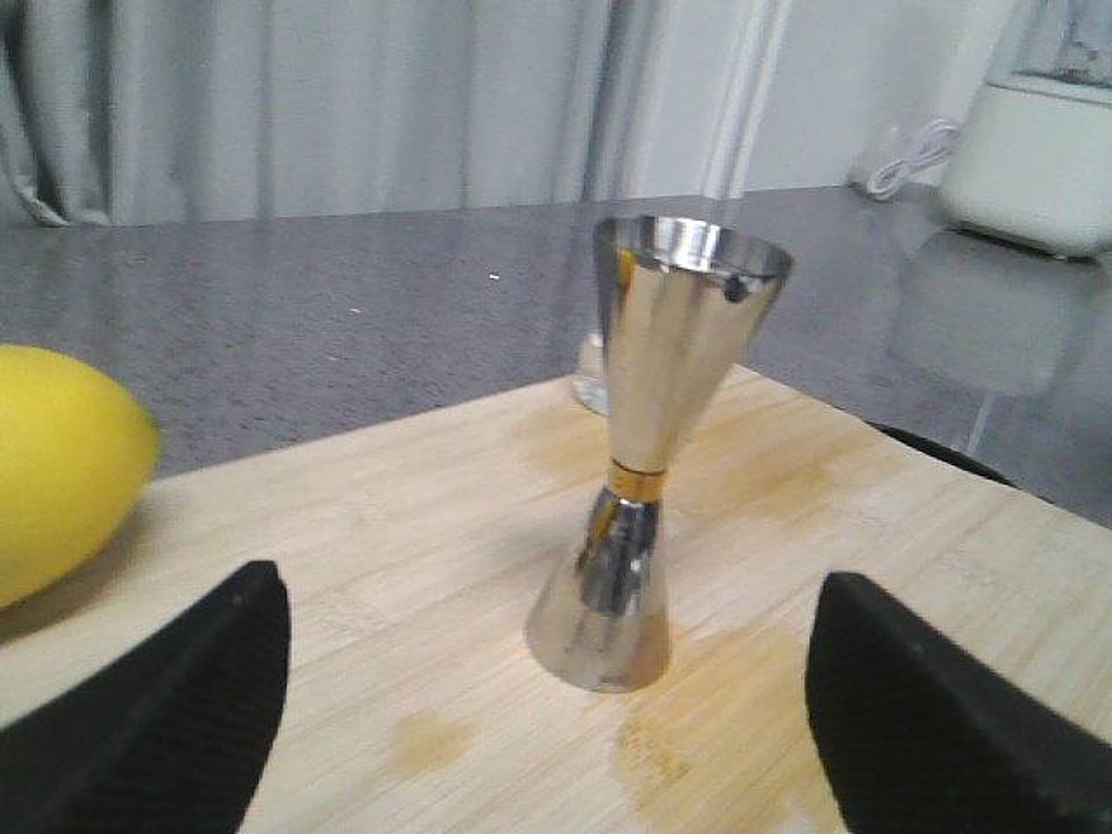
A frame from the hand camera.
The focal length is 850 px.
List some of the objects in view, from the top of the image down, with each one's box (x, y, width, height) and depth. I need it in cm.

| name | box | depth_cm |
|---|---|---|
| gray curtain | [0, 0, 791, 224] | 54.1 |
| white coiled cable | [850, 116, 109, 86] | 117.6 |
| silver metal jigger | [525, 217, 267, 475] | 17.9 |
| yellow lemon | [0, 344, 160, 264] | 20.0 |

